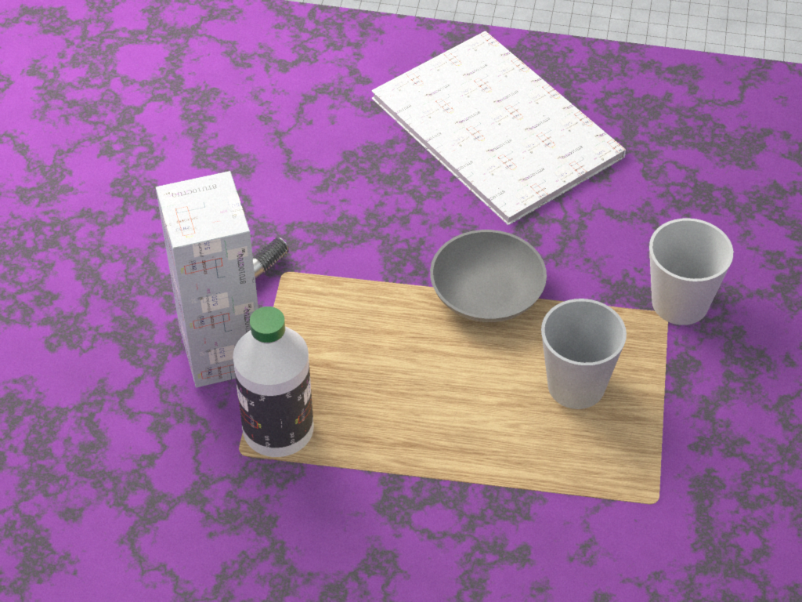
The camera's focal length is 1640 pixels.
**Checking: how far is the bottle located at (273, 386) from the box located at (209, 270), in meters? Tell me briefly.**
Straight line: 0.12 m.

**Report the point-to-point distance between the book located at (498, 126) and the bowl located at (488, 275). (Unit: meters) Tell me briefly.**
approx 0.20 m

**What's the camera depth reading for the book located at (498, 126), in meters? Tell me briefly.**
1.77 m.

**camera to the bottle located at (273, 386) distance pls
(Unit: meters) Tell me briefly.**
Close to 1.43 m.

